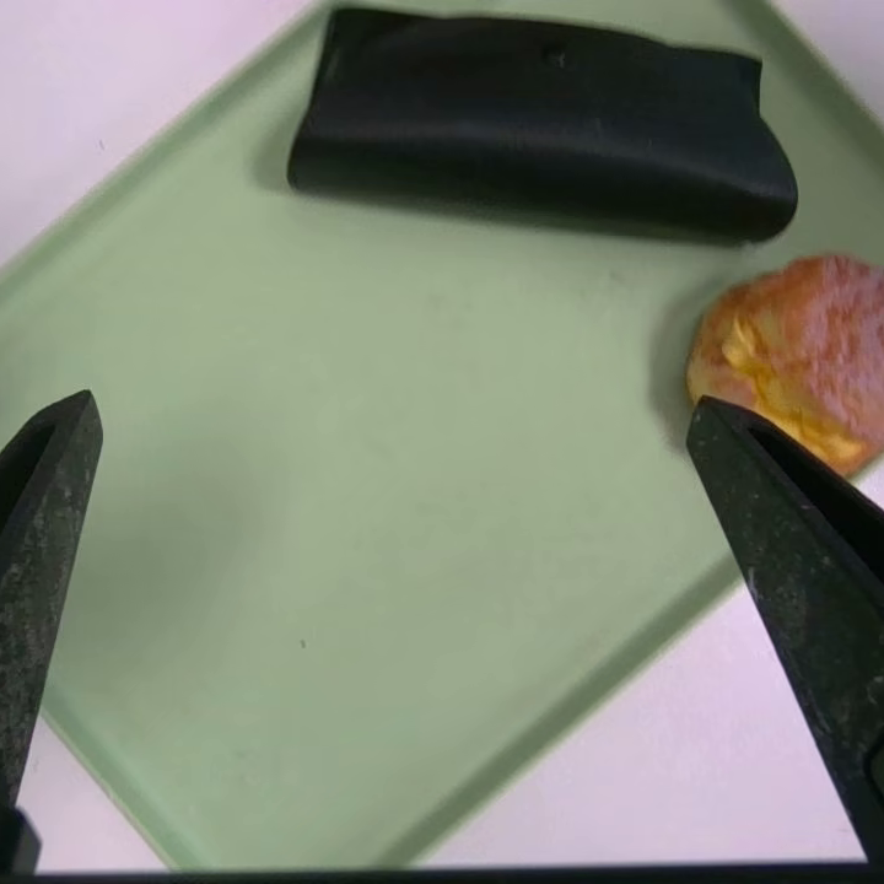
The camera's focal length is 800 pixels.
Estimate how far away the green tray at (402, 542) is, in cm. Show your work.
Real size ≈ 27.2 cm
Edge pixels: (195, 108), (660, 647)
Size in pixels = sqrt((660 - 195)^2 + (647 - 108)^2) = 712 px
Distance from the camera = focal length * real size / size in pixels = 800 * 27.2 / 712 = 30.6 cm
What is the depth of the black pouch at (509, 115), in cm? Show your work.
Real size ≈ 16.1 cm
Edge pixels: (314, 92), (782, 149)
Size in pixels = sqrt((782 - 314)^2 + (149 - 92)^2) = 471 px
Distance from the camera = focal length * real size / size in pixels = 800 * 16.1 / 471 = 27.3 cm
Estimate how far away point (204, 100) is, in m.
0.303
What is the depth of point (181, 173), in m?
0.310
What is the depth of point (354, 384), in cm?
30.5
